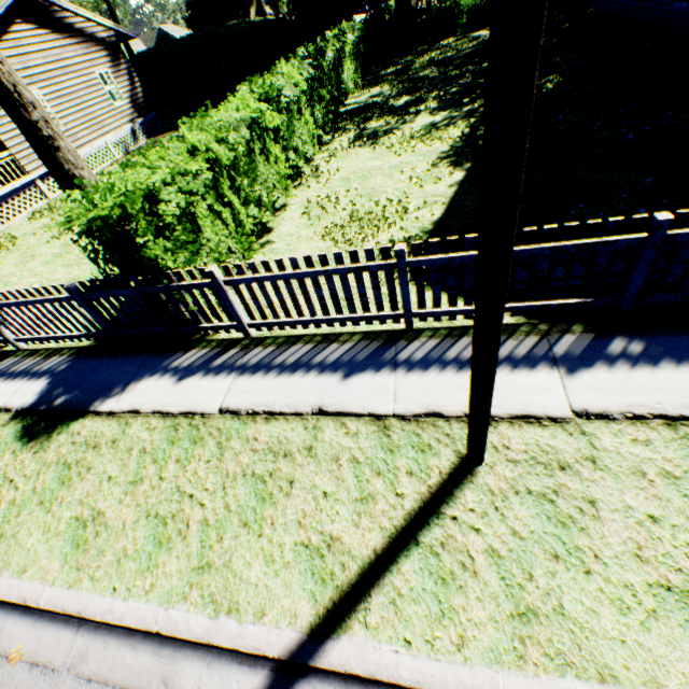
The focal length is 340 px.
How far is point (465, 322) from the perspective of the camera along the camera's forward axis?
4691mm

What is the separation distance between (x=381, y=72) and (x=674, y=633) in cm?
2465

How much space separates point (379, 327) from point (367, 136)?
9565mm

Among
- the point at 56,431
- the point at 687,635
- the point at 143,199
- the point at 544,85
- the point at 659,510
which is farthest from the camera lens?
the point at 544,85

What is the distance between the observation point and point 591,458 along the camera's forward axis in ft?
10.1

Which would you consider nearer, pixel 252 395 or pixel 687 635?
pixel 687 635

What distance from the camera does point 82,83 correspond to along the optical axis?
673 inches

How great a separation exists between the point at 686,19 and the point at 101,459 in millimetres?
18219

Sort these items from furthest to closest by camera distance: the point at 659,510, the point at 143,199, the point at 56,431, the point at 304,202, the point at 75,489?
the point at 304,202 → the point at 56,431 → the point at 143,199 → the point at 75,489 → the point at 659,510

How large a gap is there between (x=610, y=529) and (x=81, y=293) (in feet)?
23.3

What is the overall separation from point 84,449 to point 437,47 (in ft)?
90.3

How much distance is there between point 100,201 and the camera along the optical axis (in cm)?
436

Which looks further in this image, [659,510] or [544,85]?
[544,85]

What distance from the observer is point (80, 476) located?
4172 mm

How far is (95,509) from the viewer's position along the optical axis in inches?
150

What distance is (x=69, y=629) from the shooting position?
3.14 m

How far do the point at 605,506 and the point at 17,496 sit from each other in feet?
20.5

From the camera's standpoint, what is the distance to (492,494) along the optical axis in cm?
304

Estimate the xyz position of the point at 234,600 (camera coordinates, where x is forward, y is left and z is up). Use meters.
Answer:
(2.91, 0.93, -2.16)

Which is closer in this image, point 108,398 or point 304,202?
point 108,398

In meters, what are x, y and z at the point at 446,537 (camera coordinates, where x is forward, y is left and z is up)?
(2.88, -0.85, -1.62)

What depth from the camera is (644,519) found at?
268 cm

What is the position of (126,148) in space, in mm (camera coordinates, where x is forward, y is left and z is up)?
(19531, 12360, 11139)
